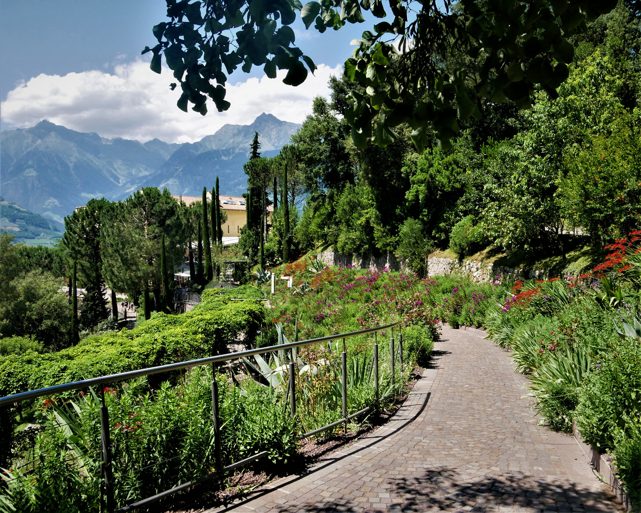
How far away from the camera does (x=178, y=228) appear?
39750 millimetres

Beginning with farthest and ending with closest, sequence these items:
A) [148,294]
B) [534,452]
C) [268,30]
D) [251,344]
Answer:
[148,294], [251,344], [534,452], [268,30]

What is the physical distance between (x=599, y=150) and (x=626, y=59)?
40.1 ft

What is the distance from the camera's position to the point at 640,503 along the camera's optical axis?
272 centimetres

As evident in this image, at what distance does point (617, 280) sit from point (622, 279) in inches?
9.2

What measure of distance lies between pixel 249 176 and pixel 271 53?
50.5m

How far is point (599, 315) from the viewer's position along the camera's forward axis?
6883 millimetres

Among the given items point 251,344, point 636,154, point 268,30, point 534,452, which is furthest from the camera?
point 251,344

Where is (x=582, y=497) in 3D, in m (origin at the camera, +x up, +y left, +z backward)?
(-1.86, -2.02, -3.16)

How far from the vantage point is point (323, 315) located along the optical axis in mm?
14672

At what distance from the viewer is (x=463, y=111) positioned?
8.11 ft

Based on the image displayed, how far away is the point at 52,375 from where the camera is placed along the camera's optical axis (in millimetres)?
8141

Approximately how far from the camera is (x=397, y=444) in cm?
443

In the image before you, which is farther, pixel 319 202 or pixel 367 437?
pixel 319 202

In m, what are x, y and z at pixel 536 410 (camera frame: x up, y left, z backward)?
(-2.08, -2.93, -5.55)

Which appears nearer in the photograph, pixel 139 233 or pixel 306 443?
pixel 306 443

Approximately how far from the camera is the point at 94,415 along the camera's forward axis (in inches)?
111

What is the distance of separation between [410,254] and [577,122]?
10.8 meters

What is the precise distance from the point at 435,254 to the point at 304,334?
37.3 ft

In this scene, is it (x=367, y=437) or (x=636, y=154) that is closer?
(x=367, y=437)

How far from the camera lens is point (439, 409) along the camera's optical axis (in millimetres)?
5672

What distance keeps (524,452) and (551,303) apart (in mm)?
6697

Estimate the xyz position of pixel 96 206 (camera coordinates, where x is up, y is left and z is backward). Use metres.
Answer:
(4.79, 21.61, -39.50)
